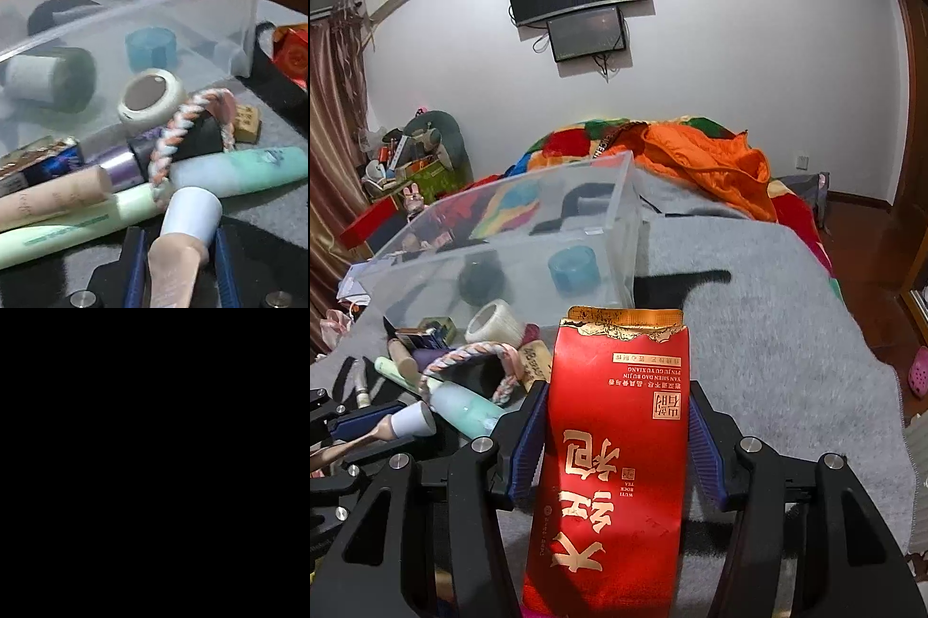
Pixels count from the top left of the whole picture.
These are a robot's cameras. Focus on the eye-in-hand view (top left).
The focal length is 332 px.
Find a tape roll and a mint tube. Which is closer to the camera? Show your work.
Tape roll: at (150, 95), depth: about 18.2 cm
Mint tube: at (236, 171), depth: about 14.6 cm
Depths: 14.6 < 18.2
Closer: mint tube
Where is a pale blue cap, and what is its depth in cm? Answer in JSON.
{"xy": [192, 215], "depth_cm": 11.7}
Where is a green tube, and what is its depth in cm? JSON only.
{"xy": [52, 236], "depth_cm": 13.3}
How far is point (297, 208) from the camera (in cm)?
15.3
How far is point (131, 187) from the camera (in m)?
0.154
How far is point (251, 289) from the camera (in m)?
0.081
